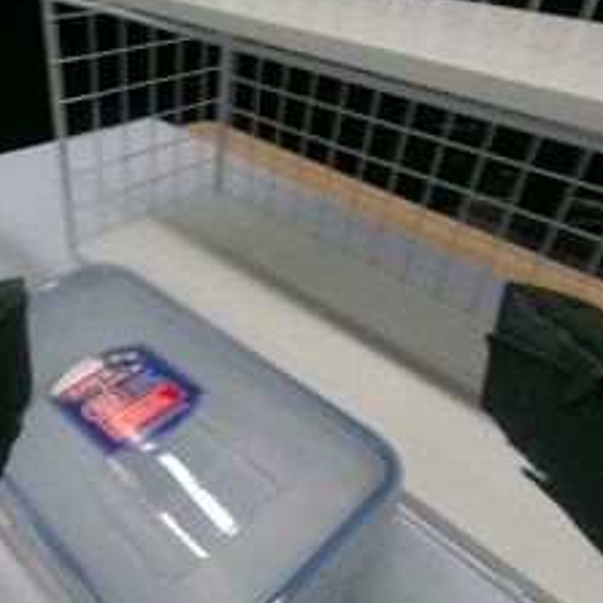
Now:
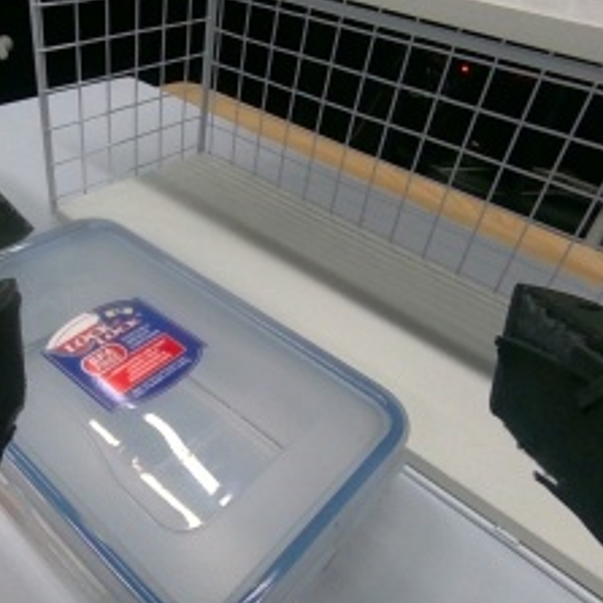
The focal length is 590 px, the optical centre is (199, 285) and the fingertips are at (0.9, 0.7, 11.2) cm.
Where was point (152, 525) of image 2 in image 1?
[145, 572]
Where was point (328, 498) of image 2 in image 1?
[323, 541]
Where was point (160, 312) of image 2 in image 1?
[163, 357]
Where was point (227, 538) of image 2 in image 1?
[218, 582]
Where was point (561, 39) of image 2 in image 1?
[552, 107]
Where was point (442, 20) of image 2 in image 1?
[441, 88]
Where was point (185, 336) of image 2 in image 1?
[186, 382]
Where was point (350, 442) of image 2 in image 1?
[347, 484]
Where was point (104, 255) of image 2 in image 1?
[112, 300]
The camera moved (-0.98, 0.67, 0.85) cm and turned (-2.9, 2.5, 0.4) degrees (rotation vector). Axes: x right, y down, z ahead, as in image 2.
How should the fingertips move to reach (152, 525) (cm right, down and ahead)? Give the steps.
Same point in image 1: (145, 572)
Lens distortion: small
Without the rotation = (145, 572) rotated by (2.9, -2.5, -0.4) degrees = (122, 538)
Disparity in x = 122 - 152 = -30 px
Pixels from centre = 122 - 199 = -77 px
Depth = (focal length * move right - pixels from centre * move ahead) / disparity = (590 * (-0.98) - (-77) * 0.85) / (-30) = (-578.2 - (-65.45)) / (-30) = -512.75 / (-30) = 17.1 cm
Right of the camera = (x - centre x) * depth / focal length = (152 - 199) * 17.1 / 590 = -1.4 cm
Down from the camera = (y - centre y) * depth / focal length = (525 - 285) * 17.1 / 590 = 7.0 cm
Offset = (right, down, depth) - fingertips = (-1.4, 7.0, 17.1) - (0.9, 0.7, 11.2) = (-2.3, 6.3, 5.9) cm
Between the fingers? no
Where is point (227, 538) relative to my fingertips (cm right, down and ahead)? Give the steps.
Same point in image 1: (218, 582)
Lens distortion: small
Without the rotation = (218, 582) rotated by (2.9, -2.5, -0.4) degrees = (194, 545)
Disparity in x = 194 - 227 = -33 px
Pixels from centre = 194 - 199 = -5 px
Depth = (focal length * move right - pixels from centre * move ahead) / disparity = (590 * (-0.98) - (-5) * 0.85) / (-33) = (-578.2 - (-4.25)) / (-33) = -573.95 / (-33) = 17.4 cm
Right of the camera = (x - centre x) * depth / focal length = (227 - 199) * 17.4 / 590 = 0.8 cm
Down from the camera = (y - centre y) * depth / focal length = (538 - 285) * 17.4 / 590 = 7.5 cm
Offset = (right, down, depth) - fingertips = (0.8, 7.5, 17.4) - (0.9, 0.7, 11.2) = (-0.1, 6.8, 6.2) cm
Between the fingers? no
